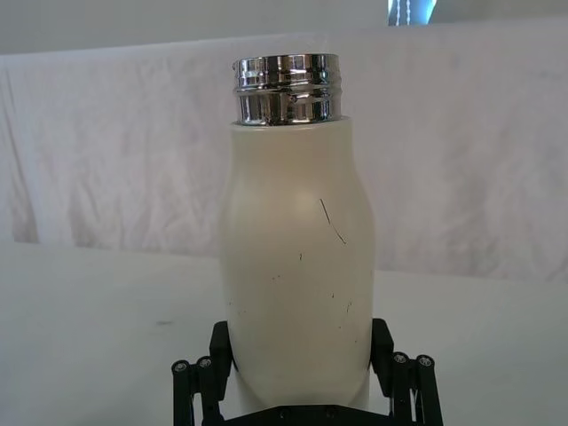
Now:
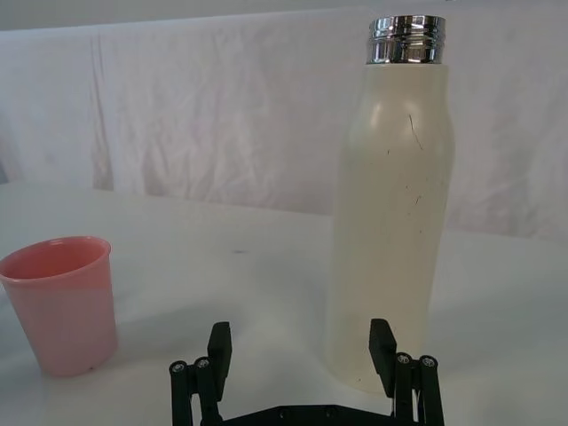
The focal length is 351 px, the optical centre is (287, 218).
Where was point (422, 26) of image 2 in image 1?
[303, 70]
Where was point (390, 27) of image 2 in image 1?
[260, 74]
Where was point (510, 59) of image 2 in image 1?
[456, 87]
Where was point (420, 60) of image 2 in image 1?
[308, 120]
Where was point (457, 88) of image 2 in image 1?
[404, 118]
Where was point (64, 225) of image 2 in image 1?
out of view
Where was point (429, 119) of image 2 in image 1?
[333, 207]
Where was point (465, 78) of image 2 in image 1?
[411, 107]
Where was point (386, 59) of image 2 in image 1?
[261, 121]
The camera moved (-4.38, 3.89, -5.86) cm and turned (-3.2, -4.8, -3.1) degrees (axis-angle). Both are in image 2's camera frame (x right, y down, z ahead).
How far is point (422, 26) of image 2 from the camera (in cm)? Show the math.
In image 1: (303, 70)
Lens distortion: small
With the camera's turn undone = (303, 70) rotated by (3.2, 4.8, 3.1) degrees = (342, 47)
Shift in x = 342 - 422 = -80 px
Pixels from centre = 342 - 287 = 55 px
Depth = (focal length × move right - pixels from centre × move ahead) / shift = (351 × (-4.38) - 55 × (-5.86)) / (-80) = (-1537.38 - (-322.3)) / (-80) = -1215.08 / (-80) = 15.2 cm
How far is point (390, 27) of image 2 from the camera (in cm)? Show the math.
In image 1: (260, 74)
Lens distortion: small
With the camera's turn undone = (260, 74) rotated by (3.2, 4.8, 3.1) degrees = (298, 50)
Shift in x = 298 - 390 = -92 px
Pixels from centre = 298 - 287 = 11 px
Depth = (focal length × move right - pixels from centre × move ahead) / shift = (351 × (-4.38) - 11 × (-5.86)) / (-92) = (-1537.38 - (-64.46)) / (-92) = -1472.92 / (-92) = 16.0 cm
